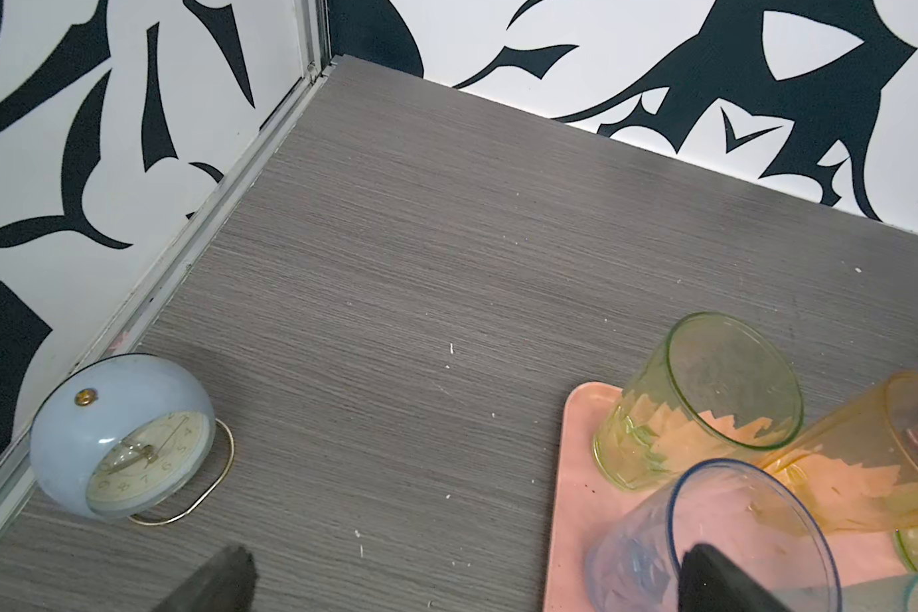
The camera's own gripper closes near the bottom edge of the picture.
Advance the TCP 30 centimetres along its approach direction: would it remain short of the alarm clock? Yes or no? no
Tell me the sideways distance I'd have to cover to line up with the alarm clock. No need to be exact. 18 centimetres to the left
